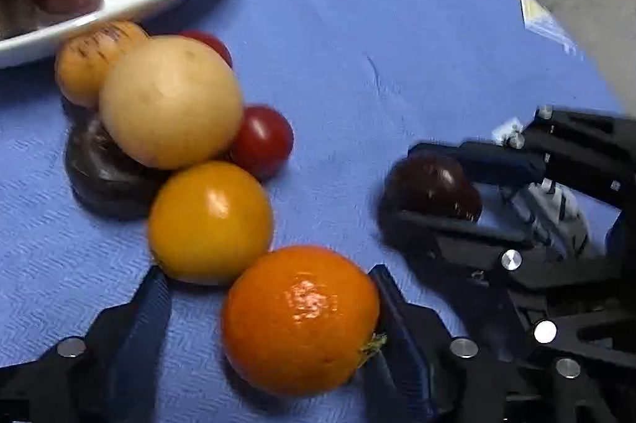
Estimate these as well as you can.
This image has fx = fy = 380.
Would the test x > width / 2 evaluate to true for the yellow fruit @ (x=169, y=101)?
No.

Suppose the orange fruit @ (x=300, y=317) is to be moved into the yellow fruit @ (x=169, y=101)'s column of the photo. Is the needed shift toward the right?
No.

